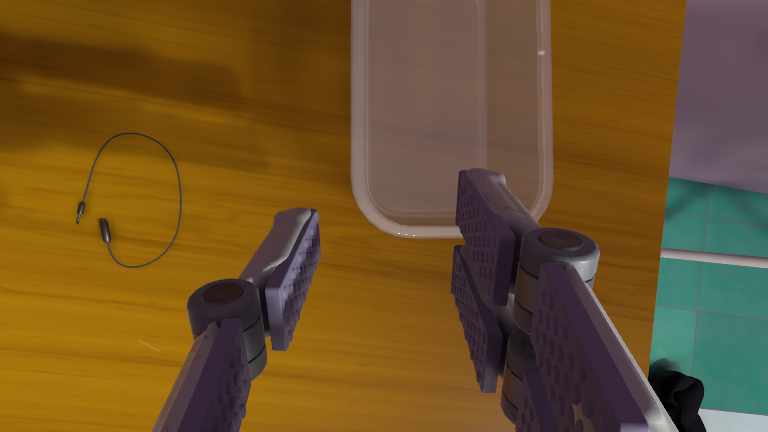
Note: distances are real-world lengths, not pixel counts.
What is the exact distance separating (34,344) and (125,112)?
0.412ft

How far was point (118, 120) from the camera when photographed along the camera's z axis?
9.11 inches

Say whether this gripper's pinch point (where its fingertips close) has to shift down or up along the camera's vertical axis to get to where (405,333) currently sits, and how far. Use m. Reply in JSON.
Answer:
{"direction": "down", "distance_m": 0.053}

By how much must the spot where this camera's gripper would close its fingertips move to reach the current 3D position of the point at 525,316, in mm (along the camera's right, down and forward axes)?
(29, 8, -38)

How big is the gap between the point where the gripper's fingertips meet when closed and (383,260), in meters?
0.117

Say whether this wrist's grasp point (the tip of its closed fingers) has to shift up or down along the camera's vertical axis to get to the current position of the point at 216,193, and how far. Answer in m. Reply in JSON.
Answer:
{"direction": "up", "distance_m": 0.025}

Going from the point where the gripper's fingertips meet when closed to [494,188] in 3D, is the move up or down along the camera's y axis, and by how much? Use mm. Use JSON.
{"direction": "up", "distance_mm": 20}

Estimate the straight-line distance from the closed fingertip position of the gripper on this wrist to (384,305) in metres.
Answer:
0.121

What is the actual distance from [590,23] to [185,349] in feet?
0.977

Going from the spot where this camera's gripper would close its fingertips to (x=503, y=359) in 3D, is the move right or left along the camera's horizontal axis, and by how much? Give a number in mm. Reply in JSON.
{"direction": "right", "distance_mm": 30}

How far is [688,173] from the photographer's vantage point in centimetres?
104.3

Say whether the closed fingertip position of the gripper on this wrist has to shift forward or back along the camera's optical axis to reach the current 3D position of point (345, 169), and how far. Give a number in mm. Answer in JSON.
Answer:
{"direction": "forward", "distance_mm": 116}

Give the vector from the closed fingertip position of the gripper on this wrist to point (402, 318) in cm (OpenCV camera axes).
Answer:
(0.9, 4.4, 11.6)

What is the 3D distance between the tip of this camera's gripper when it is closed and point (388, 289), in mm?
119

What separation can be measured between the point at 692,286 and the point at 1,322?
1.301 metres

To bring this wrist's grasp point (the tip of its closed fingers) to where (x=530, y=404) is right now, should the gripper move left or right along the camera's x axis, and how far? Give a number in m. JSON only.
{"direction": "right", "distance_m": 0.028}

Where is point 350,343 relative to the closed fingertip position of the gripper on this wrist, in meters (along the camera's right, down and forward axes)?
(-0.019, 0.057, 0.112)

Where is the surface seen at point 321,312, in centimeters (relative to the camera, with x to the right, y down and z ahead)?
(-3.4, 5.2, 24.1)

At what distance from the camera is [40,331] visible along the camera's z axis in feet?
0.729

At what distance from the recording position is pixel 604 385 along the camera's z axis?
5.5cm
